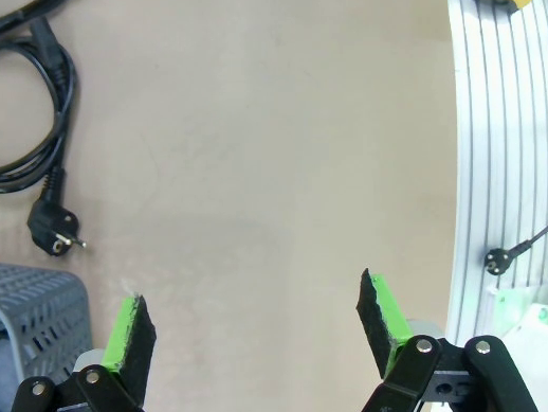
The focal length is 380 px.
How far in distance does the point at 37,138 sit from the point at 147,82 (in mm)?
107

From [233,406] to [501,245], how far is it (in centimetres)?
40.3

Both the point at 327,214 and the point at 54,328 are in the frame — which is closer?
the point at 54,328

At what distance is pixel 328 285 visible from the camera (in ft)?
0.983

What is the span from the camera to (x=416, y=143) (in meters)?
0.301

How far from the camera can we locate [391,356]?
0.100 meters

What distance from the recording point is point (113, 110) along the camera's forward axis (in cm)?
28.2

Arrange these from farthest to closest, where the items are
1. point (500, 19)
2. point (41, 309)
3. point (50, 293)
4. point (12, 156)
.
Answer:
point (500, 19) → point (12, 156) → point (50, 293) → point (41, 309)

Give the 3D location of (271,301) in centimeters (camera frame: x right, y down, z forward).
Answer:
(-0.2, 7.5, 29.7)

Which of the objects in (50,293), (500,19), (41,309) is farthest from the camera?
(500,19)

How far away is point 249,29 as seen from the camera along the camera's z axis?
0.943ft

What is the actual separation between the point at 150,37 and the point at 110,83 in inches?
1.95

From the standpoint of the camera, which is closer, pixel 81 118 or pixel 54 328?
pixel 54 328

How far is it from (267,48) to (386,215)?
0.540 feet

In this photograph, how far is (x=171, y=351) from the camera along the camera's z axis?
293 millimetres

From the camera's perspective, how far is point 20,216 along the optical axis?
0.916 ft

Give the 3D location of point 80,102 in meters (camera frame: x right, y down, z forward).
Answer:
(-0.157, -0.084, 0.279)

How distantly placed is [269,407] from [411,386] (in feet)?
0.855

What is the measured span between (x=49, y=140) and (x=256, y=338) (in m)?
0.228

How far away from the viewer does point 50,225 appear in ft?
0.829

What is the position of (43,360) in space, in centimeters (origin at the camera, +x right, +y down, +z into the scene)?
(-14.0, 9.5, 19.2)

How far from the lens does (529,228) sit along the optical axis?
1.532 feet

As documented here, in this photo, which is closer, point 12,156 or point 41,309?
point 41,309
